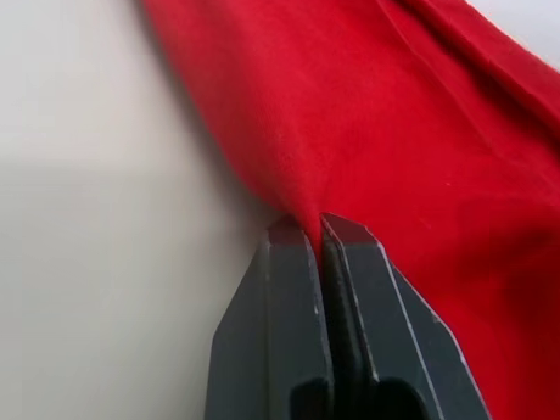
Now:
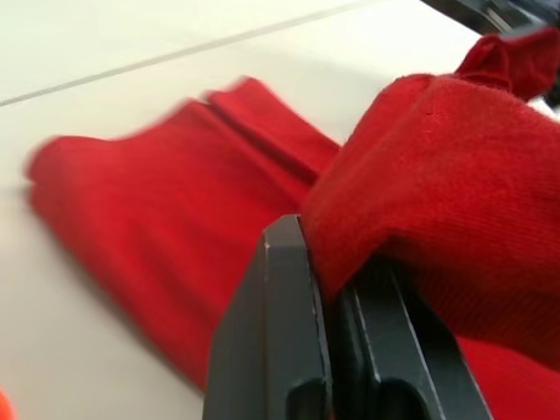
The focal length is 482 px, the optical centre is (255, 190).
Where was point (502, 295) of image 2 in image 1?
on the gripper
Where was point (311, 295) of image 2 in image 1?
on the gripper
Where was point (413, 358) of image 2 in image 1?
on the gripper
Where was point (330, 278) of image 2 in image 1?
on the gripper
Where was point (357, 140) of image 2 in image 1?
on the gripper
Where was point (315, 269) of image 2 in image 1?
on the gripper
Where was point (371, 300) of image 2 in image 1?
on the gripper
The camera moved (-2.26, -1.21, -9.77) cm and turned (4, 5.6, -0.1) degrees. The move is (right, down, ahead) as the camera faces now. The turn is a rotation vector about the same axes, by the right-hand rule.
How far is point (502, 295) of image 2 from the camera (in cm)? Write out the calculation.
Same point in image 1: it moves with the camera, so can't triangulate
Estimated depth ≈ 6.5 cm
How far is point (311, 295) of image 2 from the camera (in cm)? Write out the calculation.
Same point in image 1: it moves with the camera, so can't triangulate
Estimated depth ≈ 6.3 cm
